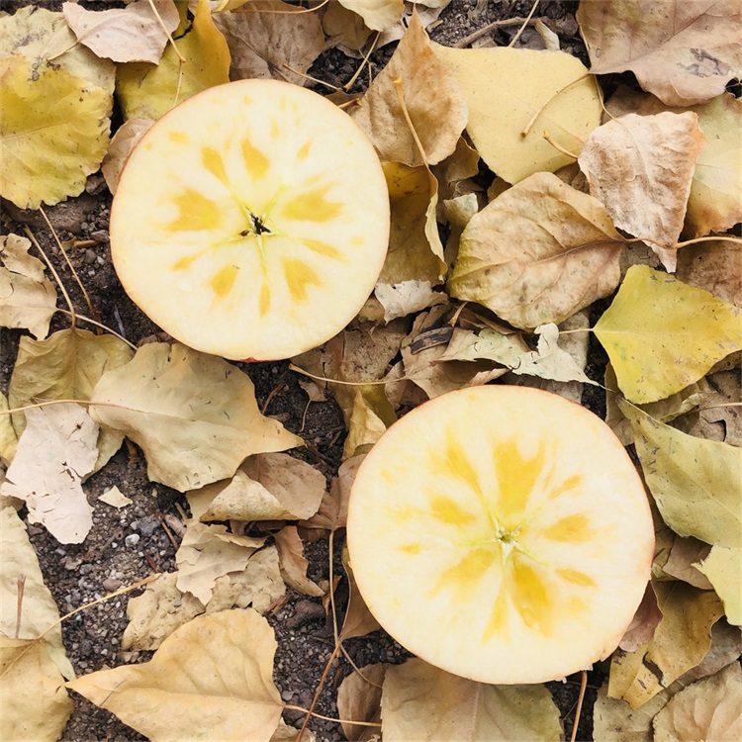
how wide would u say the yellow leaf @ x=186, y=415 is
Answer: 1.4 in
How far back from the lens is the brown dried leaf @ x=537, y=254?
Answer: 14.0 in
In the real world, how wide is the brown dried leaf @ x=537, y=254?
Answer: 1.6 in
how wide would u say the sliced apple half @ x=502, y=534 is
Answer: 3.1 in
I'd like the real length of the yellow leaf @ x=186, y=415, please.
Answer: 2.3 in
